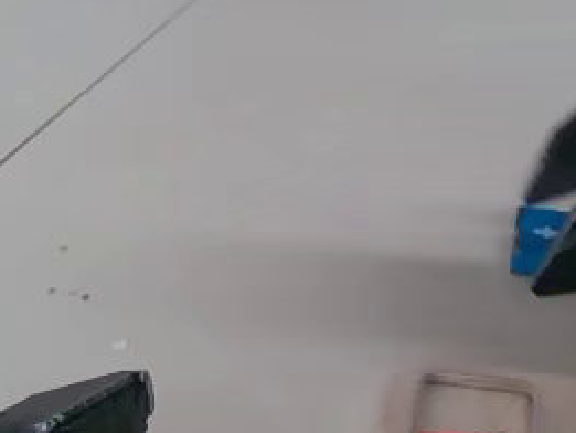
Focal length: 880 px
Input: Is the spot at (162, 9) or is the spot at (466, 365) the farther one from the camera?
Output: the spot at (162, 9)
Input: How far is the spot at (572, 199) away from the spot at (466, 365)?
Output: 3.7 inches
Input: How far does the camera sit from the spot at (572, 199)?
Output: 12.4 inches
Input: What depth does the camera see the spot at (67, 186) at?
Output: 14.0 inches
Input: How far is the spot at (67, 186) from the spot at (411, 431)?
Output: 7.4 inches
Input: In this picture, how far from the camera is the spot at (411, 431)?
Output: 9.1 inches
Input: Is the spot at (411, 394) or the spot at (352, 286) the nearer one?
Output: the spot at (411, 394)
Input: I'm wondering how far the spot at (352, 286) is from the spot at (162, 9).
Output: 11.9 inches
